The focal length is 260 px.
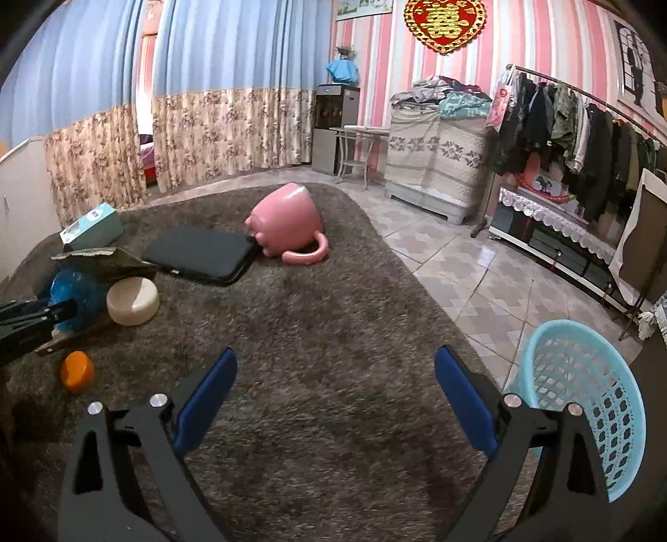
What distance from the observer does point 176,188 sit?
78.93 inches

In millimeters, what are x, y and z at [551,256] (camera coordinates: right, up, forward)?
(1549, 127, 1349)

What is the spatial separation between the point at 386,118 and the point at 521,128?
59.38 inches

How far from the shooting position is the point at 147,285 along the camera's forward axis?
0.696 feet

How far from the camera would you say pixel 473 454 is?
120 millimetres

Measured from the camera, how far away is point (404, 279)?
10.94 inches

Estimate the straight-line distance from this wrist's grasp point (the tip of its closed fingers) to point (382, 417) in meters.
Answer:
0.067

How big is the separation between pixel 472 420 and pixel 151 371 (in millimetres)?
212

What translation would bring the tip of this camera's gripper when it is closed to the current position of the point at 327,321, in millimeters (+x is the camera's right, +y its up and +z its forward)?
(-8, -4, 90)

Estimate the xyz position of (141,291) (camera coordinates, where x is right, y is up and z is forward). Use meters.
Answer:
(-0.194, -0.017, 0.204)

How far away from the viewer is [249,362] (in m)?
0.180

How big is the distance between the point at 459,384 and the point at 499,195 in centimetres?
192.8

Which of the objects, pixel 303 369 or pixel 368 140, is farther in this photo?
pixel 368 140

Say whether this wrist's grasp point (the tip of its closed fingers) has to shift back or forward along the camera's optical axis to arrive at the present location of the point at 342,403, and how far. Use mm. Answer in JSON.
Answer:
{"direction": "forward", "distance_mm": 25}

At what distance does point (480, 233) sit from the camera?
171.4cm

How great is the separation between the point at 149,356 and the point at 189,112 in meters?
2.441

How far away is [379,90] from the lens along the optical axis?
213.3 centimetres

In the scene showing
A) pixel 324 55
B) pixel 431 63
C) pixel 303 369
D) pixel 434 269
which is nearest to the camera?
pixel 303 369

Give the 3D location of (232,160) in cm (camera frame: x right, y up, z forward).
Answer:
(-104.6, 115.4, 229.6)

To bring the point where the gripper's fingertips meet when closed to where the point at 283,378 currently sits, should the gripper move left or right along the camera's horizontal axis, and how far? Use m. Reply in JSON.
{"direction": "left", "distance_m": 0.038}

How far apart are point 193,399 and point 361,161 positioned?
2.718 metres

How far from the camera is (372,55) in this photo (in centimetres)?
195.7

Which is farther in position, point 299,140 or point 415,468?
point 299,140

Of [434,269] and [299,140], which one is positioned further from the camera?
[299,140]

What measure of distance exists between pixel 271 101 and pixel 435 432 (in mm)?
2869

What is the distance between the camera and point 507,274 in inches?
50.47

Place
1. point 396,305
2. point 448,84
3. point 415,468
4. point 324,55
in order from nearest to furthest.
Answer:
point 415,468, point 396,305, point 448,84, point 324,55
